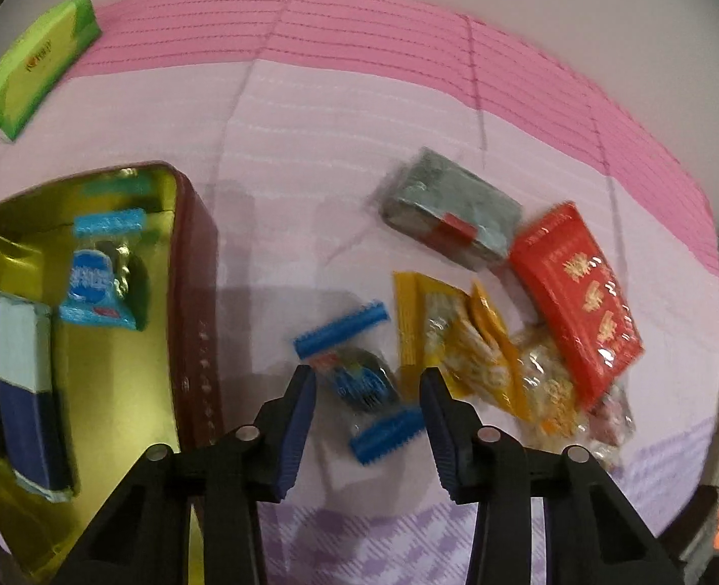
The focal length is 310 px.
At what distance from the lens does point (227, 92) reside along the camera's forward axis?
14.7cm

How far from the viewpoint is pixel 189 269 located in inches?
3.76

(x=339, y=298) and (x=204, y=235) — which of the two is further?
(x=339, y=298)

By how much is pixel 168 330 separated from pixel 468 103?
21.9 cm

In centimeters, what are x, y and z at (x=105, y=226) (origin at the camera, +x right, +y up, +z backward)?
(-12.0, 3.1, -10.8)

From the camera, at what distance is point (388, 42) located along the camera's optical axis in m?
0.175

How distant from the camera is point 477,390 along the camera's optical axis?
5.45 inches

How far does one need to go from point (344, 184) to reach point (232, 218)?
58mm

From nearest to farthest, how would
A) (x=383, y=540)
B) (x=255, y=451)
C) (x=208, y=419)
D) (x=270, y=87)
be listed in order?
(x=255, y=451) < (x=208, y=419) < (x=383, y=540) < (x=270, y=87)

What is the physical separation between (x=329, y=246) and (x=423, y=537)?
0.166m

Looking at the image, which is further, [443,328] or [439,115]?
[439,115]

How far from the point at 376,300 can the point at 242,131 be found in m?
0.117

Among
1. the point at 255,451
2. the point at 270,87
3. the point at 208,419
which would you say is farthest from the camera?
the point at 270,87

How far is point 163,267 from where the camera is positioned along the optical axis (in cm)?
12.7

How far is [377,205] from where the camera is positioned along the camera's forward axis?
0.153 metres

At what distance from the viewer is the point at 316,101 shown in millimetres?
156

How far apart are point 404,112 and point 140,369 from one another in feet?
0.665

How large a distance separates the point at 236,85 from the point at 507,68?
0.222 m

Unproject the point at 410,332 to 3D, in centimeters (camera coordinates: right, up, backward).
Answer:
(2.4, -1.9, -14.6)

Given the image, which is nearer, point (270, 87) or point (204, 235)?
point (204, 235)

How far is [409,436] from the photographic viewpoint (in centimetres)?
13.1

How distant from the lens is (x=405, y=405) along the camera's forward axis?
0.456 feet

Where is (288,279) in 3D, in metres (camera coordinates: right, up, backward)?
(-0.032, 0.006, -0.139)
